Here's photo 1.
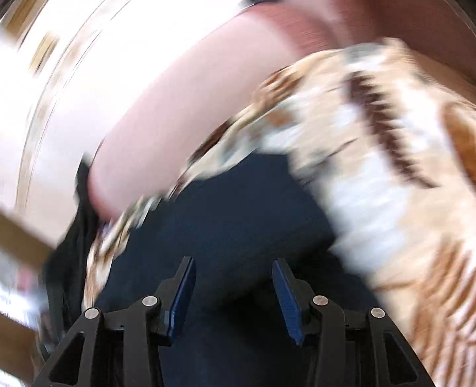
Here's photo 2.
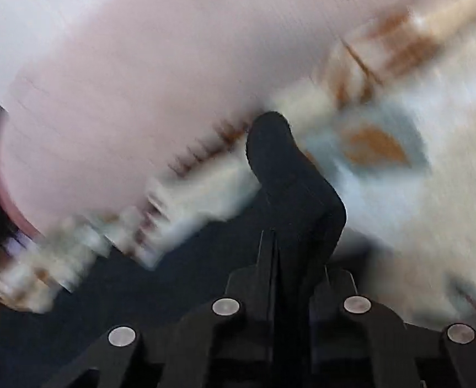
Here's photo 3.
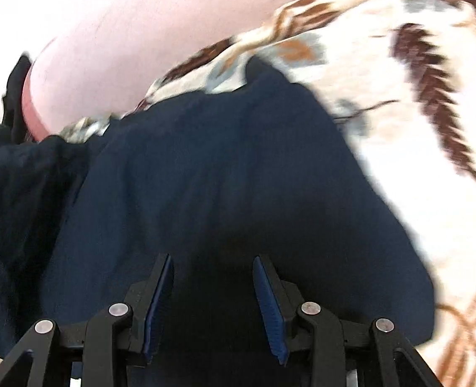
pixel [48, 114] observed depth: 39.0 centimeters
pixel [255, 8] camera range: 28.7 centimeters
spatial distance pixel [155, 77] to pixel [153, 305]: 36.9 centimeters
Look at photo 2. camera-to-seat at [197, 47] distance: 27.3 centimeters
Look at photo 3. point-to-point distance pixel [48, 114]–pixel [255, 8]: 42.7 centimeters
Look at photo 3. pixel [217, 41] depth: 32.1 centimeters
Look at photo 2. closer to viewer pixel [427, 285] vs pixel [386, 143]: Pixel [427, 285]
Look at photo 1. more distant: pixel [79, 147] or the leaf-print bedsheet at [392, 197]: Pixel [79, 147]
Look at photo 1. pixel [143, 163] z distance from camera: 43.9 centimeters
